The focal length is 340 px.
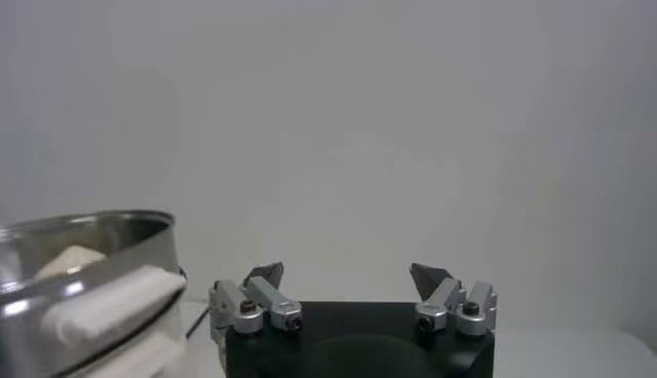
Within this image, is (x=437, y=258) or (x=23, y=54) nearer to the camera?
(x=437, y=258)

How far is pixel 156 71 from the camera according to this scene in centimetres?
58.1

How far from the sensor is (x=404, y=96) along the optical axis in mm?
471

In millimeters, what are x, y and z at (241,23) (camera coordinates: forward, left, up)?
(528, 141, 265)

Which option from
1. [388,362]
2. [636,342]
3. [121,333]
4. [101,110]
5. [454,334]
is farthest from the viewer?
[101,110]

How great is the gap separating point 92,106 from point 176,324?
0.516 m

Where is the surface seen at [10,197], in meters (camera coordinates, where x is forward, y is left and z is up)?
(0.751, 0.715, -0.010)

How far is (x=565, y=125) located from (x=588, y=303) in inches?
9.64

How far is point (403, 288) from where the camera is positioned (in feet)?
1.746

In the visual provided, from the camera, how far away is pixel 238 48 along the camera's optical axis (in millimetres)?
535

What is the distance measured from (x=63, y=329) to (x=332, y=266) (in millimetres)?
383

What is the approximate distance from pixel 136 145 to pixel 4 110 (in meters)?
0.339

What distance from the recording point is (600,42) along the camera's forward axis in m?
0.398

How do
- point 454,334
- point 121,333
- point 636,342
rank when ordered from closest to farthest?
point 454,334 < point 121,333 < point 636,342

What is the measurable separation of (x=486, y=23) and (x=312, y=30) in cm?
23.6

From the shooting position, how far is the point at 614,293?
449 mm

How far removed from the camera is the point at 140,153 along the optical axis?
2.054 ft

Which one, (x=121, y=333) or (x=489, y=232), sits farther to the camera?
(x=489, y=232)

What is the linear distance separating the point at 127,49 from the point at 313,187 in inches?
16.18

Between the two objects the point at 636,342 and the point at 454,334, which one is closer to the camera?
the point at 454,334

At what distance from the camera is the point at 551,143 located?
432 millimetres

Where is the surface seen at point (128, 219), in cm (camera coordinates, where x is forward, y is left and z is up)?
(44.2, 26.6, -3.4)

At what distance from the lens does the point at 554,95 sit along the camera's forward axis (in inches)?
16.53
